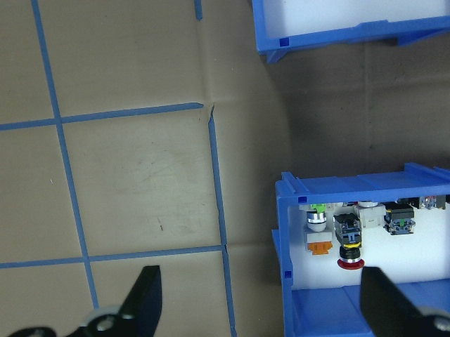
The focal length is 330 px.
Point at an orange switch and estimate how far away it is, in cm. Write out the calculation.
Location: (319, 248)
Edge pixels: (308, 249), (331, 247)
Apparent size = √((331 - 308)² + (249 - 247)²) = 23 px
True size ≈ 3.3 cm
Distance = focal length · true size / apparent size = 330 · 3.3 / 23 = 47.3 cm
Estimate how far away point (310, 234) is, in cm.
47.2
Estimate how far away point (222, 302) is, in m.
0.566
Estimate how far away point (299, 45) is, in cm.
35.2
